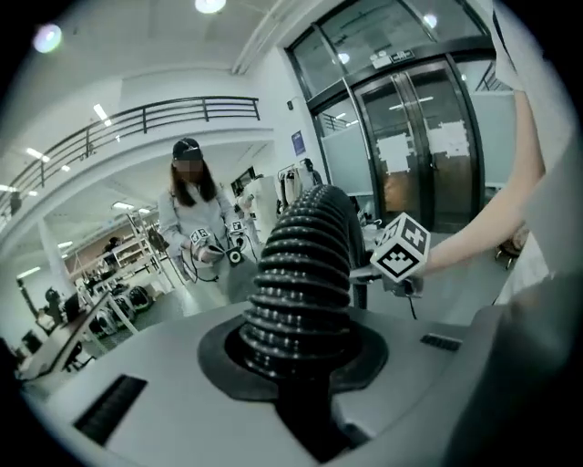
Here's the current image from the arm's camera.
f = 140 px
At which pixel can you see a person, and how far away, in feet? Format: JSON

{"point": [191, 218], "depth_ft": 2.4}

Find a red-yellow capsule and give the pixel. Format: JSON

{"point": null}

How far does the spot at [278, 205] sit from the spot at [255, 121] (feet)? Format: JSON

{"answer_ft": 6.9}

